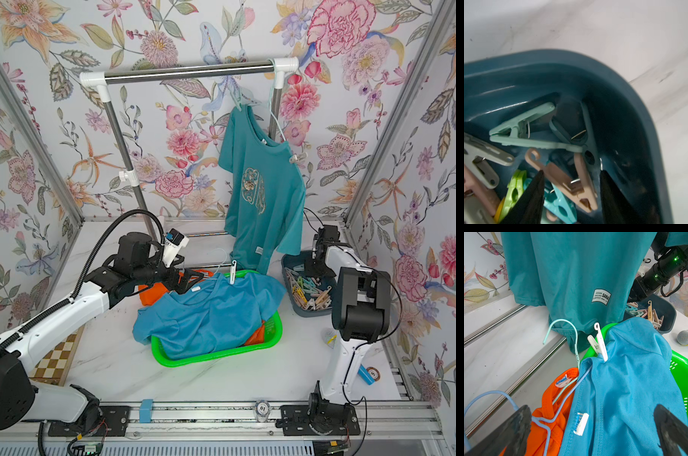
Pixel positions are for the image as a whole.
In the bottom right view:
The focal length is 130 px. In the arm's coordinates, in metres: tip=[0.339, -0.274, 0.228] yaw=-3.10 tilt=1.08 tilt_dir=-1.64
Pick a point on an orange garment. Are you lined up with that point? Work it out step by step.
Orange garment: pixel (549, 402)
Spot straight below the gripper: (579, 421)
Offset right in the picture ~ -0.042 m
Offset up in the picture ~ 0.020 m
Picture right, in the arm's axes = (cos(yaw), sin(yaw)) = (cos(-3.10), sin(-3.10)) = (-0.999, -0.042)
Picture up, in the arm's axes = (-sin(yaw), cos(yaw)) = (0.042, -0.999)
Move = offset right * picture right + offset up * picture up = -0.042 * (-0.999, -0.042) + 0.020 * (0.042, -0.999) = (0.043, -0.018) m
Target = tip + move = (0.339, -0.274) + (0.043, -0.018) = (0.382, -0.292) m
Length of the move = sqrt(0.043**2 + (-0.018)**2) = 0.047 m
Lined up (within 0.02 m)? 0.047 >= 0.02, so no
